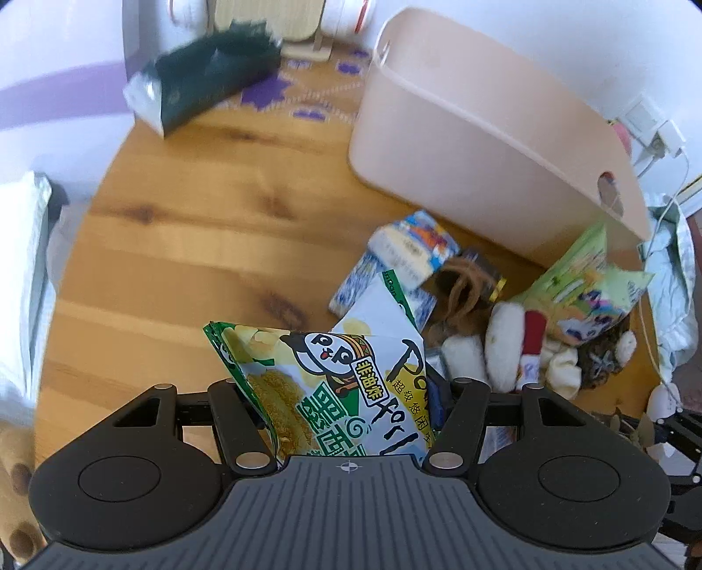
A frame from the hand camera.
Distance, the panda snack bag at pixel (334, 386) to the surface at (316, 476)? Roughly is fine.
50 mm

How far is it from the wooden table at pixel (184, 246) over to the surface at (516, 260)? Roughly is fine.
310 mm

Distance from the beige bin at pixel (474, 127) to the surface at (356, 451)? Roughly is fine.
206 mm

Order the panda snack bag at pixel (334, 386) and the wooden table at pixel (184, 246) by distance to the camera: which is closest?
The panda snack bag

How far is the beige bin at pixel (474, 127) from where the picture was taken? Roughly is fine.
194 mm

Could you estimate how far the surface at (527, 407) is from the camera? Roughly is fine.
77 mm

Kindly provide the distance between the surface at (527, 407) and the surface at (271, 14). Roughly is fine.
449 mm

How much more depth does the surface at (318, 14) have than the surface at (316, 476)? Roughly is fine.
239 mm

